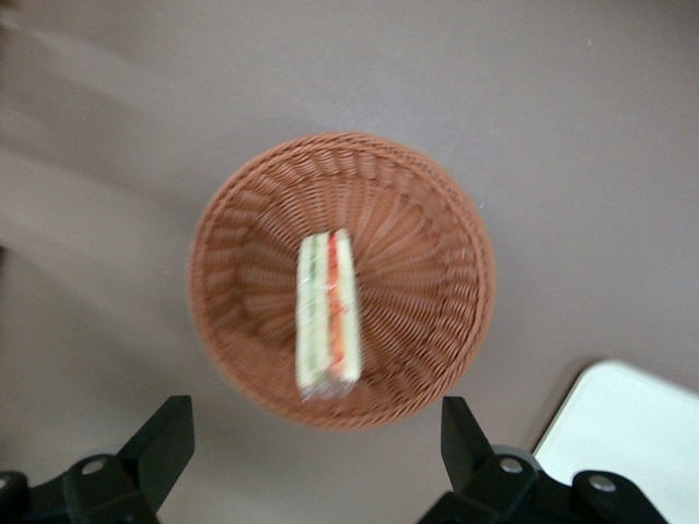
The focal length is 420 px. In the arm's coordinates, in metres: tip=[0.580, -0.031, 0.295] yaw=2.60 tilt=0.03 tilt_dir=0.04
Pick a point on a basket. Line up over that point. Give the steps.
Basket: at (421, 245)
Where the gripper would land: (343, 282)
Gap right in the picture ≈ 0.077 m
Gap up in the picture ≈ 0.025 m
Picture right, in the arm's axes = (cos(yaw), sin(yaw)) = (cos(2.60), sin(2.60)) = (-0.857, 0.516)
Picture up, in the arm's axes = (-sin(yaw), cos(yaw)) = (-0.516, -0.857)
Move = gap right * picture right + gap up * picture up = 0.077 * (-0.857, 0.516) + 0.025 * (-0.516, -0.857) = (-0.079, 0.018) m
Goal = tip + move = (0.580, -0.031) + (-0.079, 0.018) = (0.501, -0.013) m
Distance to move = sqrt((-0.079)^2 + 0.018^2) = 0.081 m
Lined up to begin with (within 0.02 m)? 0.081 >= 0.02, so no
